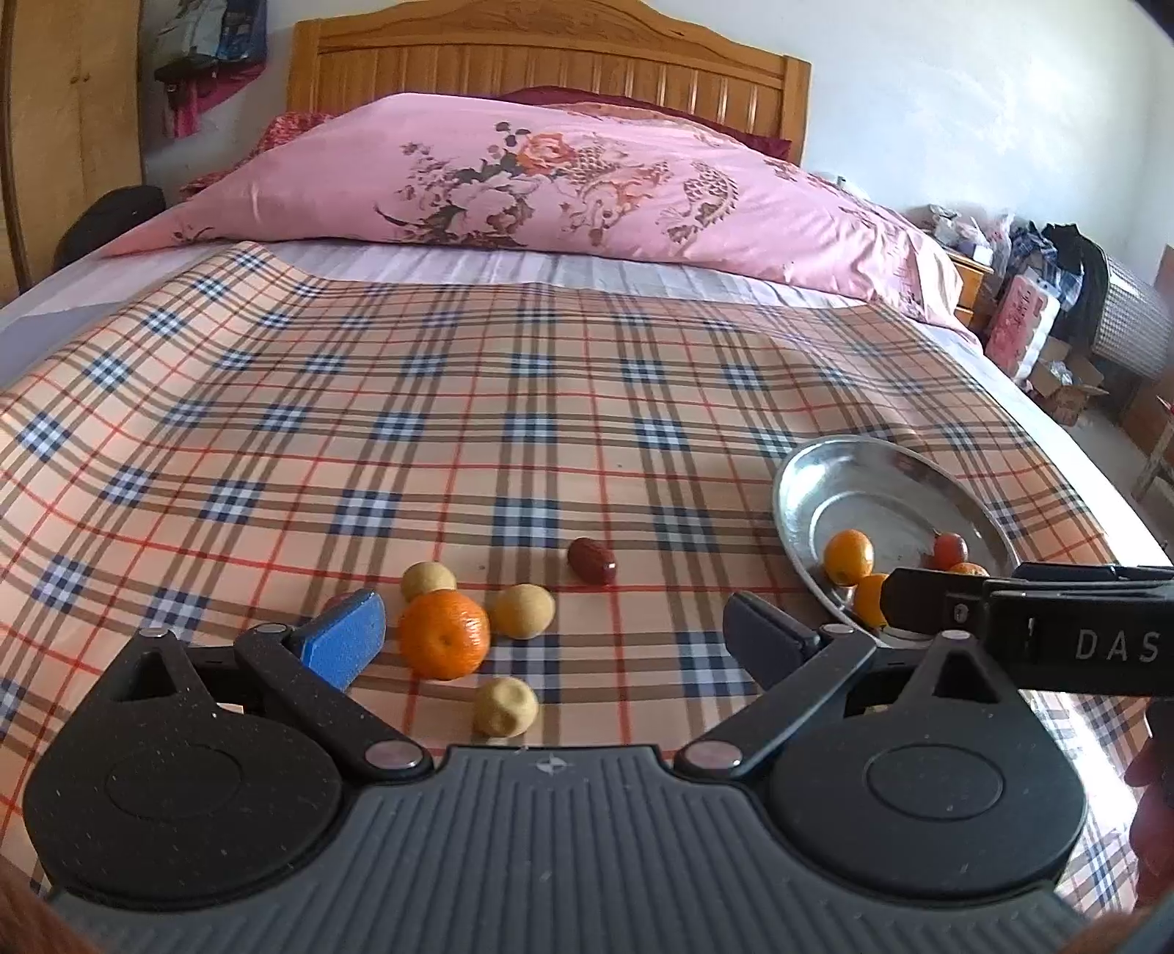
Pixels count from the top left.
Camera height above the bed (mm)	234
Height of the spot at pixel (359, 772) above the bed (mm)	167
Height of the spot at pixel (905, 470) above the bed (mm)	15
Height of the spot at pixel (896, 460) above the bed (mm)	18
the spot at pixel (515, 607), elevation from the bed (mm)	19
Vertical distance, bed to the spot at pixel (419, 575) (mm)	20
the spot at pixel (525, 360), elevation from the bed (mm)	0
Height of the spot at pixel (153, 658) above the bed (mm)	156
